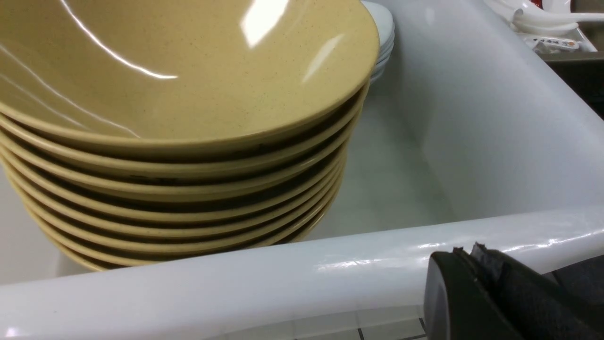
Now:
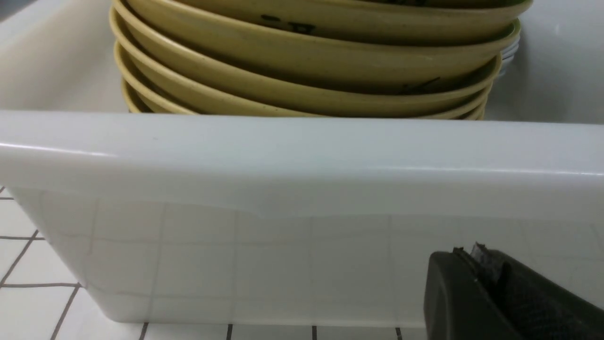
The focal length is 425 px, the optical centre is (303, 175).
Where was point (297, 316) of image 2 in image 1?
out of view
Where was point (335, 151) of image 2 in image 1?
[206, 293]
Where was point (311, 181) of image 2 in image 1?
[190, 323]
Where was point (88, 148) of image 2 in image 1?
[15, 326]
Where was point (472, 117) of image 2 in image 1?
[328, 185]
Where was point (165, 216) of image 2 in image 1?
hidden
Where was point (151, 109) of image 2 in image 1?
[56, 224]
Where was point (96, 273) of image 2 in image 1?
out of view
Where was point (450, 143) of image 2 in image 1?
[290, 268]
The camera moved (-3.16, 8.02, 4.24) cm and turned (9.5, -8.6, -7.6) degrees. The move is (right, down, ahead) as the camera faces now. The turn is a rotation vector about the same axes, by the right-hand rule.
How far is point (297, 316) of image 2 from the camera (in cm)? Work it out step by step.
In image 1: out of view, so can't triangulate
Depth ≈ 22.9 cm
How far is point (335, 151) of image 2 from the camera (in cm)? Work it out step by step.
In image 1: (206, 293)
Lens distortion: small
Corrected for the turn = (206, 293) rotated by (-9.5, 8.6, 7.6) degrees = (248, 358)
Disparity in y = 358 − 151 = 207 px
Pixels from centre = 358 − 175 = 183 px
Depth = (focal length × move down − pixels from centre × move ahead) / disparity = (425 × 8.02 − 183 × 4.24) / 207 = (3408.5 − 775.92) / 207 = 2632.58 / 207 = 12.7 cm
